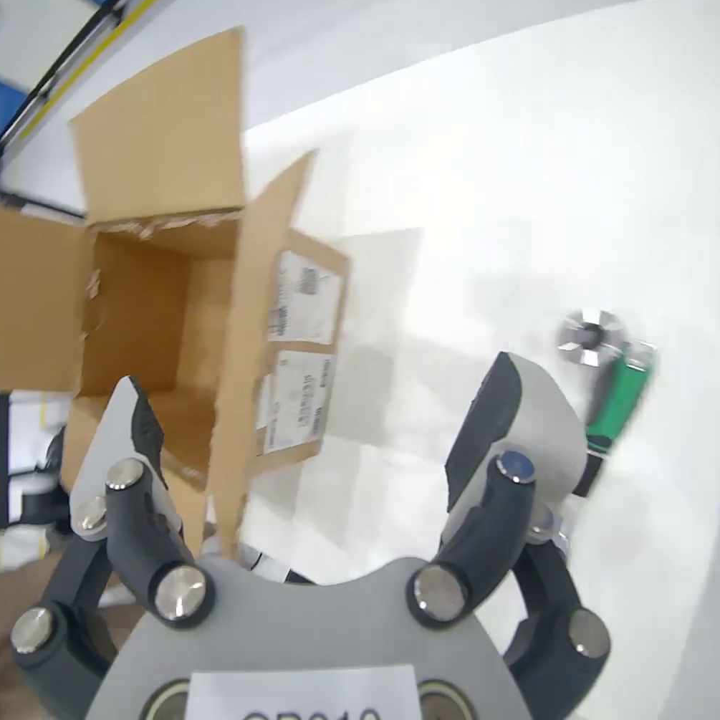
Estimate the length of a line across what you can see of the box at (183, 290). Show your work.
Actual size ~ 42.4 cm
Edges: (83, 184), (320, 436)
Size in pixels = sqrt((320 - 83)**2 + (436 - 184)**2) = 346 px
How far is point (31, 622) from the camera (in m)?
0.063
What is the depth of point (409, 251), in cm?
35.5
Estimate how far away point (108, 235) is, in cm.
45.2
